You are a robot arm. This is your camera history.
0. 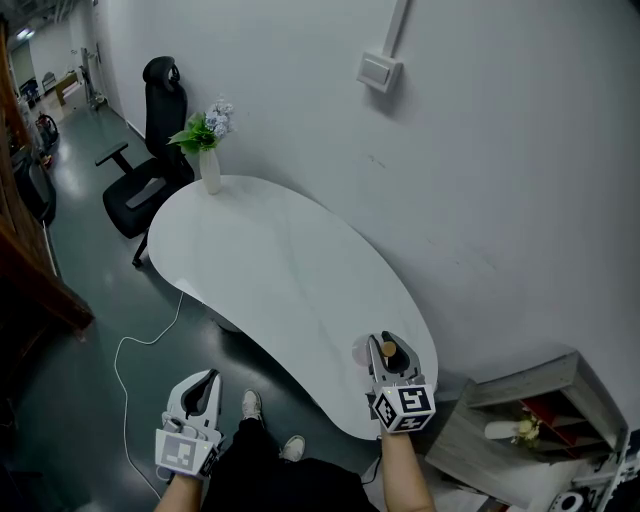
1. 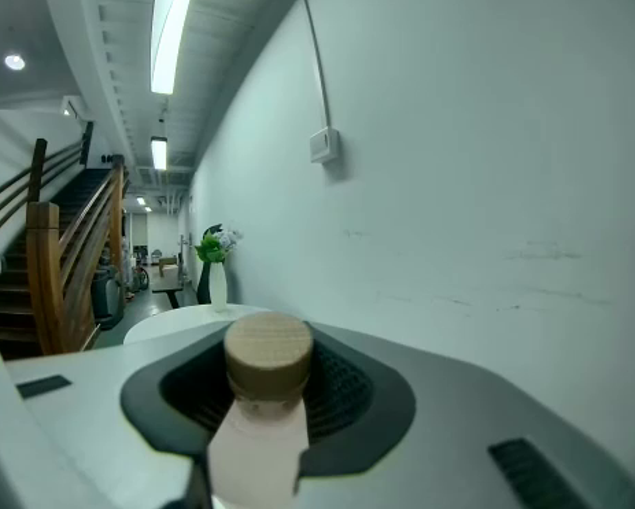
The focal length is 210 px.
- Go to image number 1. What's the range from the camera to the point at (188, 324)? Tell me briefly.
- That's 67.4 cm.
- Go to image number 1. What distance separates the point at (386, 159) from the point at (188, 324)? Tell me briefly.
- It comes to 83.8 cm.
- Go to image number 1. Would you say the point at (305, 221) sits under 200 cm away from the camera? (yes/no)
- yes
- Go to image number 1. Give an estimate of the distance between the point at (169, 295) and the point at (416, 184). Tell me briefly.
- Around 185.3 cm, point to point.
